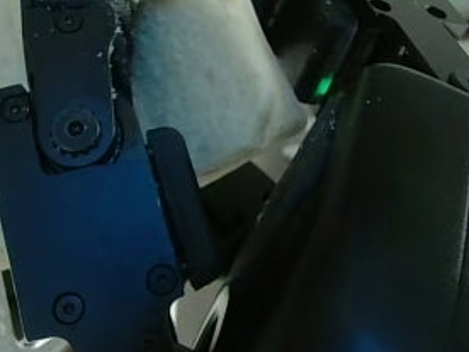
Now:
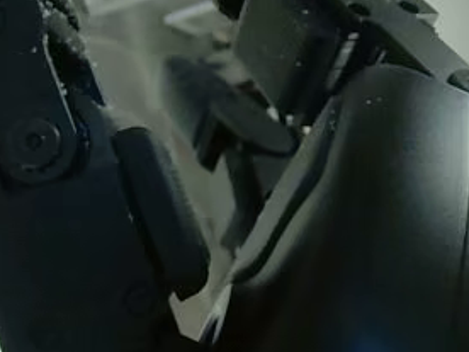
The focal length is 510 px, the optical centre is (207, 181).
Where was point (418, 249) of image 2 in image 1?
on the gripper
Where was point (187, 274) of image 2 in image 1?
on the gripper
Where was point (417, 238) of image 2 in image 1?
on the gripper
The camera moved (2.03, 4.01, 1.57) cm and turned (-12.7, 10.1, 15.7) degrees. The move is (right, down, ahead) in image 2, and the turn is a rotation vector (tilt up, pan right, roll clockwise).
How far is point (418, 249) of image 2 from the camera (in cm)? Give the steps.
In image 1: it moves with the camera, so can't triangulate
Depth ≈ 6.2 cm
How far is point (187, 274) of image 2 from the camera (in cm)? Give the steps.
In image 1: it moves with the camera, so can't triangulate
Depth ≈ 7.8 cm
